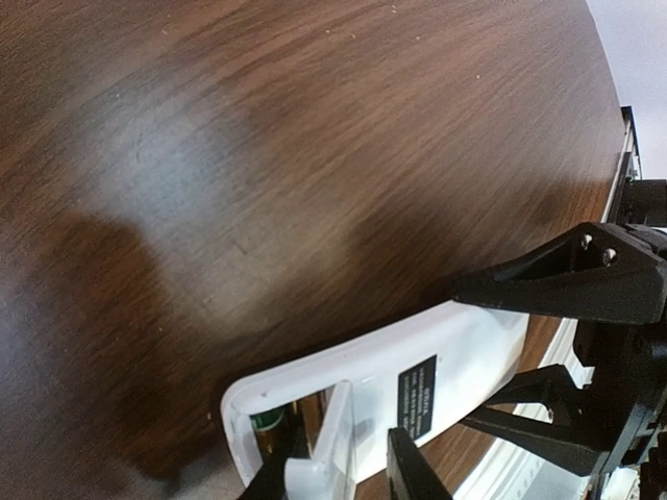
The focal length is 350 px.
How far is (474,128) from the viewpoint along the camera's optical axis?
154 mm

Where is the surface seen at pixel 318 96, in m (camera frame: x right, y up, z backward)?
(-0.008, 0.053, -0.105)

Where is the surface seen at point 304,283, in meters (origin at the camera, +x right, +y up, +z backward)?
(-0.012, -0.007, -0.108)

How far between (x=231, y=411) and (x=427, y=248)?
9.6 centimetres

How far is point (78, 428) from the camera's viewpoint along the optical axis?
0.230 ft

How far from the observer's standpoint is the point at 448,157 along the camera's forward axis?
0.14 metres

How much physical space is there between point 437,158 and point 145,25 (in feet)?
0.39

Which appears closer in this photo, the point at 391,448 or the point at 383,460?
the point at 391,448

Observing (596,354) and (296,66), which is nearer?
(296,66)

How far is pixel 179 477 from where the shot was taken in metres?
0.09

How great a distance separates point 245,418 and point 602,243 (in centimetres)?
14.2

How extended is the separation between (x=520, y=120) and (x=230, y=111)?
0.17 m

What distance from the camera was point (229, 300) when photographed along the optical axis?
95 mm

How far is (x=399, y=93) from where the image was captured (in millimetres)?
125

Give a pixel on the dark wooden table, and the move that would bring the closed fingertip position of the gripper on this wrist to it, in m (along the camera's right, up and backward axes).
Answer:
(262, 156), offset (-0.024, 0.083, -0.004)

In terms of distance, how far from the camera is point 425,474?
0.07m

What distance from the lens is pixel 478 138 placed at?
0.16m

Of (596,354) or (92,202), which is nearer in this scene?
(92,202)
